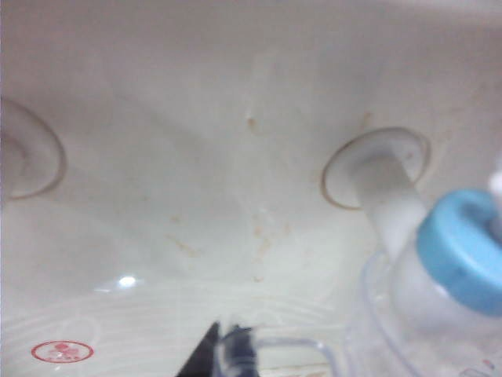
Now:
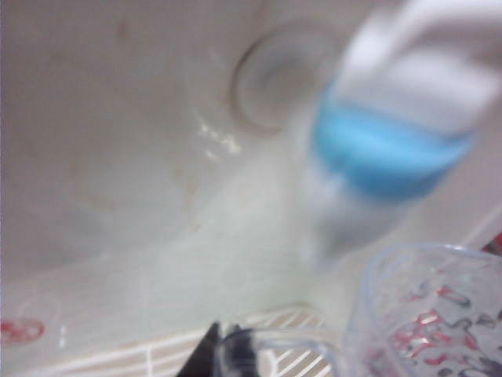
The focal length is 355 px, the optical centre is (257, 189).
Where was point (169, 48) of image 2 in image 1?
[283, 136]
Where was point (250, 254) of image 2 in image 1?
[297, 311]
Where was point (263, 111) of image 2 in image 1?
[346, 191]
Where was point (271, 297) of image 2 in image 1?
[303, 355]
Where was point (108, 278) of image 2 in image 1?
[165, 315]
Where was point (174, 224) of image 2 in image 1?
[239, 276]
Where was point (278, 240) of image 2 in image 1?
[325, 303]
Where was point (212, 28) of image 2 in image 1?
[323, 125]
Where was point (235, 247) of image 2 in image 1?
[285, 303]
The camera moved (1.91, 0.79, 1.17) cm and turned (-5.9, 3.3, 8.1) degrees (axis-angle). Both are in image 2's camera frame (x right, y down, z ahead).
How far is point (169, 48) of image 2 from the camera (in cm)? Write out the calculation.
Same point in image 1: (283, 136)
Lens distortion: small
Corrected for the turn = (283, 136) rotated by (5.9, -3.3, -8.1) degrees = (252, 96)
Shift in x = 252 - 169 = 83 px
Pixels from centre = 252 - 257 = -5 px
Depth = (focal length * move right - pixels from centre * move ahead) / shift = (355 * 1.91 - (-5) * 1.17) / 83 = (678.05 - (-5.85)) / 83 = 683.9 / 83 = 8.2 cm
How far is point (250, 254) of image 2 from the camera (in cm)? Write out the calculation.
Same point in image 1: (297, 311)
Lens distortion: small
Corrected for the turn = (297, 311) rotated by (5.9, -3.3, -8.1) degrees = (289, 266)
Shift in x = 289 - 250 = 39 px
Pixels from centre = 289 - 257 = 32 px
Depth = (focal length * move right - pixels from centre * move ahead) / shift = (355 * 1.91 - 32 * 1.17) / 39 = (678.05 - 37.44) / 39 = 640.61 / 39 = 16.4 cm
